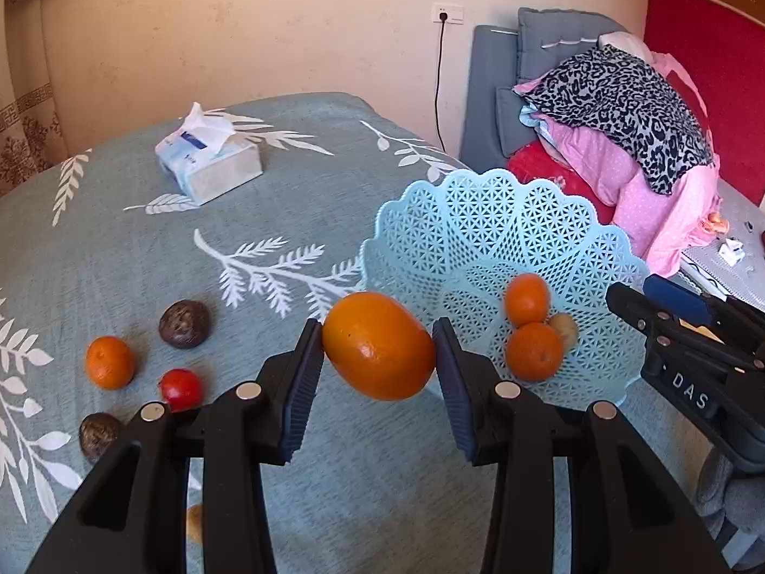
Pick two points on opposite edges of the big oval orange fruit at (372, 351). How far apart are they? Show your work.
Physical span ≈ 3.4 cm
Edge pixels: (344, 380), (411, 314)
Apparent span = √((411 − 344)² + (380 − 314)²) = 94 px
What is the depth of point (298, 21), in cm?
95.0
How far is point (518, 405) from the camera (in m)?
0.068
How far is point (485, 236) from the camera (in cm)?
28.6
